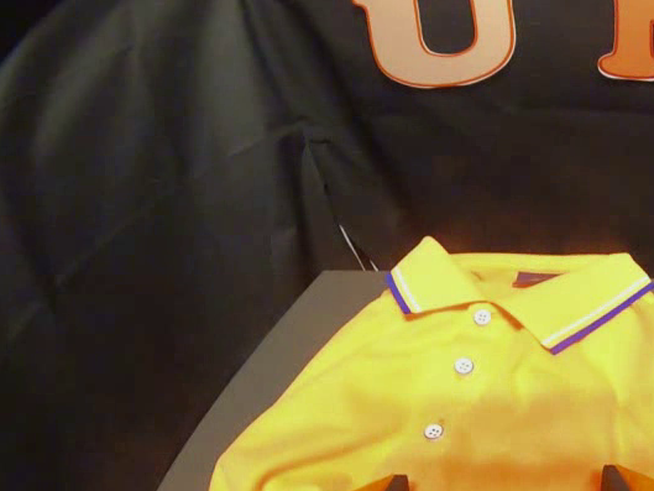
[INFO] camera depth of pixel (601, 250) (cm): 69
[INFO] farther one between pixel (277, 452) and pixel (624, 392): pixel (277, 452)
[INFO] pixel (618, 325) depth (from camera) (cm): 20
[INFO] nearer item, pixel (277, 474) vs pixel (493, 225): pixel (277, 474)
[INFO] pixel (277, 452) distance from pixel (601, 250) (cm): 79
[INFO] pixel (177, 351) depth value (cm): 73
